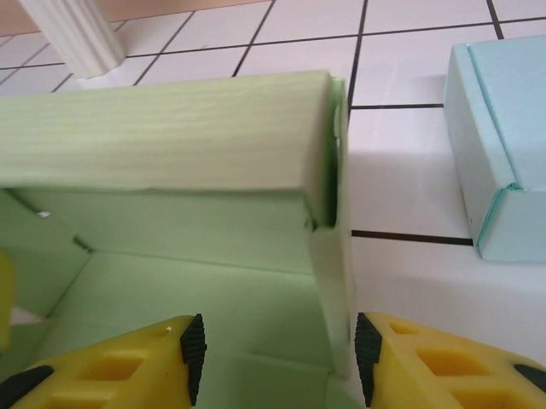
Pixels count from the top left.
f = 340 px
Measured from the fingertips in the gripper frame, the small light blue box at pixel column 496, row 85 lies 9.7 cm right, 5.5 cm up and 8.9 cm forward.
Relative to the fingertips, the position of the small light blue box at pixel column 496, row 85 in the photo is higher.
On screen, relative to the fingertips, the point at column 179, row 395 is lower.
